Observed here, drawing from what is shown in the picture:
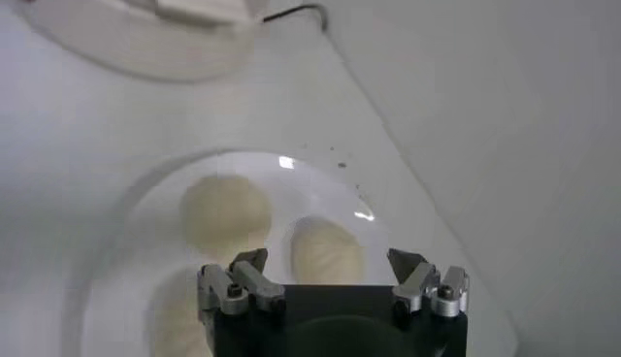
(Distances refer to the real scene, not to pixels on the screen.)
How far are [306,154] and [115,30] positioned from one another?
10.19 inches

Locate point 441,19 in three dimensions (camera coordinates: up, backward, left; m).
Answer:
(0.237, -0.468, -0.190)

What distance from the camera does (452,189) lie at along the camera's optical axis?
1.649 feet

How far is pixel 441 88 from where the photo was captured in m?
0.488

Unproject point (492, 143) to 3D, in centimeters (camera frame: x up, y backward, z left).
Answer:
(5.2, -44.5, -25.1)

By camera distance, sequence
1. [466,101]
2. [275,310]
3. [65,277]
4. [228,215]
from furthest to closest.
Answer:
[466,101] → [228,215] → [65,277] → [275,310]

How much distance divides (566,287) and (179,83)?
542mm

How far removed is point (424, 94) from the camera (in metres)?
0.512

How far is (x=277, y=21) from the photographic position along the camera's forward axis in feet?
1.649

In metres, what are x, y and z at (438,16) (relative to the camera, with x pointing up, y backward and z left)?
(0.246, -0.473, -0.186)

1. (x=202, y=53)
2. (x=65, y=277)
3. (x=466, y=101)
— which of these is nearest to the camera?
(x=65, y=277)

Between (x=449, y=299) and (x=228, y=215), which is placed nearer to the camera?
(x=449, y=299)

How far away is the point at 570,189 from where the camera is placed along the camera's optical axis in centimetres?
38.3

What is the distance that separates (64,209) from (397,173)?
40.2 cm

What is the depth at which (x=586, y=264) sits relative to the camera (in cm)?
38.4

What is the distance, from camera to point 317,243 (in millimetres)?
356

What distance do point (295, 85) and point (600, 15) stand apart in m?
0.357

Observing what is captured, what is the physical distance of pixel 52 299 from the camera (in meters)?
0.230

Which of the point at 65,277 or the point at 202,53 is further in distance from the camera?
the point at 202,53

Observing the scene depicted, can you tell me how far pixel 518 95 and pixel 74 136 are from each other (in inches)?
19.85

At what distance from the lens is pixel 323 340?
125 millimetres

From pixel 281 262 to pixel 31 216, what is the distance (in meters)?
0.210

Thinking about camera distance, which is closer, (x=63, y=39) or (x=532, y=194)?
(x=63, y=39)
